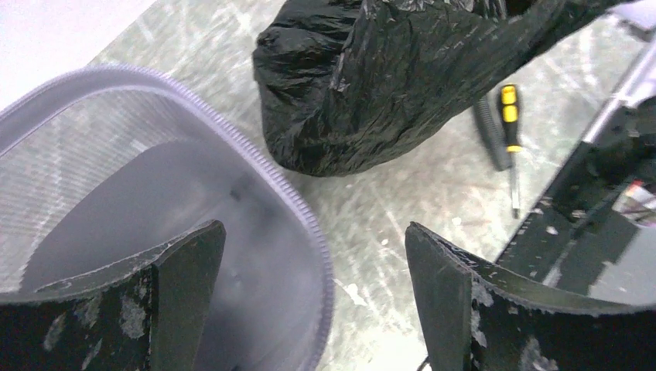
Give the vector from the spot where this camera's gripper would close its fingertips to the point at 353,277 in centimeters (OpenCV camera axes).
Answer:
(4.2, 10.8, 31.3)

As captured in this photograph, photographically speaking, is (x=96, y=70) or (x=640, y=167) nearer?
(x=96, y=70)

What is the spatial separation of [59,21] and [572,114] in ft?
2.605

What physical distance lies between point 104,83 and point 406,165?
384 mm

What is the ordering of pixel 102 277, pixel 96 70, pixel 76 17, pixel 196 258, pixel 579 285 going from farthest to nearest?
pixel 76 17 > pixel 579 285 > pixel 96 70 > pixel 196 258 > pixel 102 277

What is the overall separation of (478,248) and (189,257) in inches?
17.42

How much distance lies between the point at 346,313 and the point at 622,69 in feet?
1.868

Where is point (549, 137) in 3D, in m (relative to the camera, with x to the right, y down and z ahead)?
(0.336, -0.076, 0.499)

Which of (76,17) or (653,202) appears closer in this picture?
(653,202)

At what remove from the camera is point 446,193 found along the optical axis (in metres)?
0.485

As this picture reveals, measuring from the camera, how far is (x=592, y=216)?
0.457 metres

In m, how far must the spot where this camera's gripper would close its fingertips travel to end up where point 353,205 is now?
0.341

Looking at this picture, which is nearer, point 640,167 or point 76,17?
point 640,167

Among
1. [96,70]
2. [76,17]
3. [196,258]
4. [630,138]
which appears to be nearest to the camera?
[196,258]

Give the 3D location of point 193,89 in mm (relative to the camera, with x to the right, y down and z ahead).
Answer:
(-220, -162, 546)

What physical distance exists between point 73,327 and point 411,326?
1.463 feet

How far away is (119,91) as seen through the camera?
243 millimetres

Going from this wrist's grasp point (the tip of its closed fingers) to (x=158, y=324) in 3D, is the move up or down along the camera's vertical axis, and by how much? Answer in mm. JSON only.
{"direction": "down", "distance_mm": 20}

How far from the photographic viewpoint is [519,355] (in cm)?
6.2

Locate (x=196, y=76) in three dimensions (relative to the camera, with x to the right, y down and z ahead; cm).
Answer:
(-21.7, -18.5, 55.0)

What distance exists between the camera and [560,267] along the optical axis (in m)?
0.450

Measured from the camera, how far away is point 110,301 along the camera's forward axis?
0.071m

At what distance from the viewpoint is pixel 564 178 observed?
0.479m

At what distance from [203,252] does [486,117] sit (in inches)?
18.88

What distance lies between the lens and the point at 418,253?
5.00 inches

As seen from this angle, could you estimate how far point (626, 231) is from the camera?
45.7 cm

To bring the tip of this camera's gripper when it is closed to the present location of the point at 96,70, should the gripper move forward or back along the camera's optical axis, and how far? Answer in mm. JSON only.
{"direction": "forward", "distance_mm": 75}
